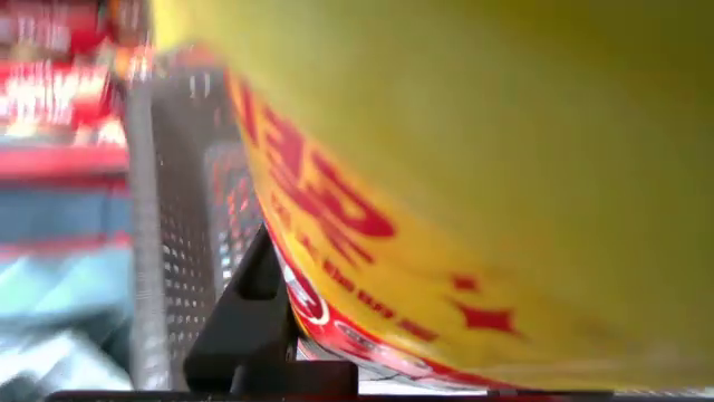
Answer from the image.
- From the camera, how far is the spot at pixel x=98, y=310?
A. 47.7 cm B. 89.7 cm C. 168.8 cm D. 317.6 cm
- B
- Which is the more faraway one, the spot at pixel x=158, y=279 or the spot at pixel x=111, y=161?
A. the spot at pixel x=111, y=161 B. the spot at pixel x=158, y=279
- A
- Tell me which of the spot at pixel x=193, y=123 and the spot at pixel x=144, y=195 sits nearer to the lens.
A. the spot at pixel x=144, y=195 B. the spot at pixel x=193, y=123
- A
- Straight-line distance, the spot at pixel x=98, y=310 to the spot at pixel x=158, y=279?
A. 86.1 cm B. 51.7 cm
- A
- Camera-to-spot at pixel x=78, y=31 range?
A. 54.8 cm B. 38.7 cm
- A
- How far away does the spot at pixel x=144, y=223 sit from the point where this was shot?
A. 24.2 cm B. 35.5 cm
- A
